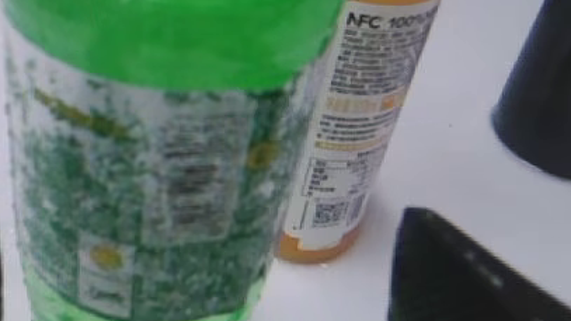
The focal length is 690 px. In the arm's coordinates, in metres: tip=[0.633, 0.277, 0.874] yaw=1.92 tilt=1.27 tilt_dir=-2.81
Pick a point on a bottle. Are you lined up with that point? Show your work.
Bottle: at (167, 111)
Where the gripper would land, going straight down: (196, 260)
Gap right in the image ≈ -0.007 m
Gap up in the image ≈ 0.004 m
Image right, in the arm's axes = (cos(yaw), sin(yaw)) = (cos(1.92), sin(1.92)) = (-0.342, 0.940)
Image up, in the arm's axes = (-sin(yaw), cos(yaw)) = (-0.940, -0.342)
Move = gap right * image right + gap up * image up = -0.007 * (-0.342, 0.940) + 0.004 * (-0.940, -0.342) = (-0.001, -0.008) m
New position = tip + move = (0.633, 0.277) + (-0.001, -0.008) = (0.632, 0.269) m
Distance to move = sqrt((-0.001)^2 + (-0.008)^2) = 0.008 m
Lined up (within 0.02 m)? 0.008 < 0.02, so yes
